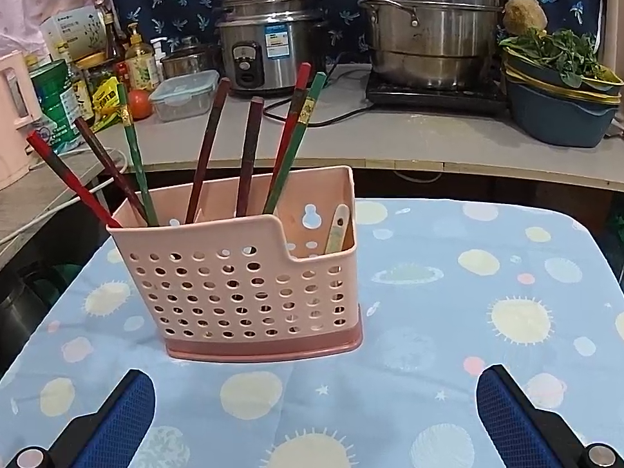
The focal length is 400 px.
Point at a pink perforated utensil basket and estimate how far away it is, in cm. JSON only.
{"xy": [248, 287], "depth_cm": 29.5}
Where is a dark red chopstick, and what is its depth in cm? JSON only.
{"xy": [37, 142], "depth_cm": 20.3}
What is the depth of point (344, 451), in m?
0.27
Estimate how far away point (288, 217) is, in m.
0.33
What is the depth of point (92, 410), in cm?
31.0
